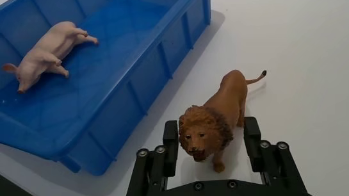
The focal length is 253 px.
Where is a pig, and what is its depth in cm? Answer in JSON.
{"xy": [44, 53], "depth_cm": 25.4}
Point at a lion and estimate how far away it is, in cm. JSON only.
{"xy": [216, 113], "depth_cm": 16.5}
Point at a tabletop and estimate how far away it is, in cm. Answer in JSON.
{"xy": [319, 37], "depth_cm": 29.2}
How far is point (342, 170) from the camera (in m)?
0.19
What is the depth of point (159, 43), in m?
0.22
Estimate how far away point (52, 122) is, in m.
0.23
